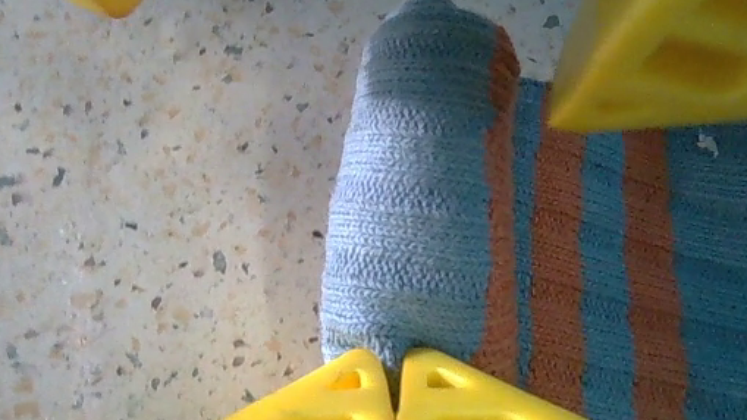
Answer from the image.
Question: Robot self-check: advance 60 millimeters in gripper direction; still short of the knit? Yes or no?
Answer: No.

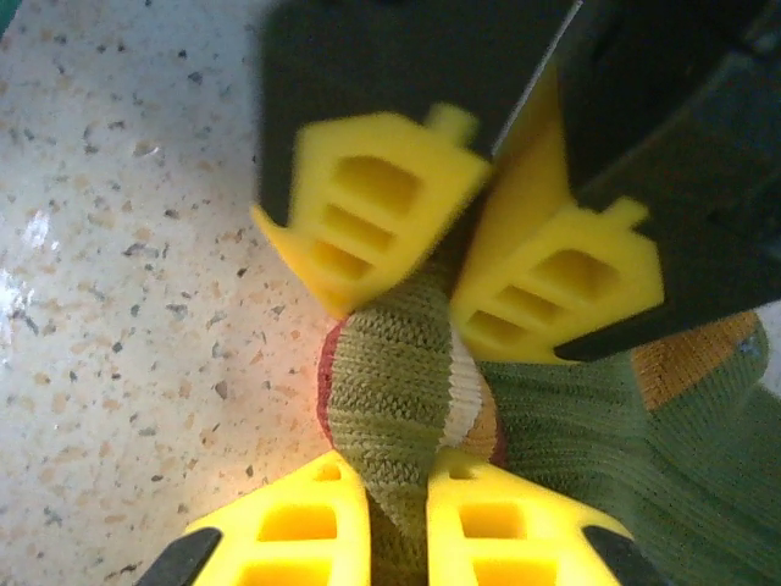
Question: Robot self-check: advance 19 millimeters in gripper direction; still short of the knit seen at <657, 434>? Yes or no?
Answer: Yes.

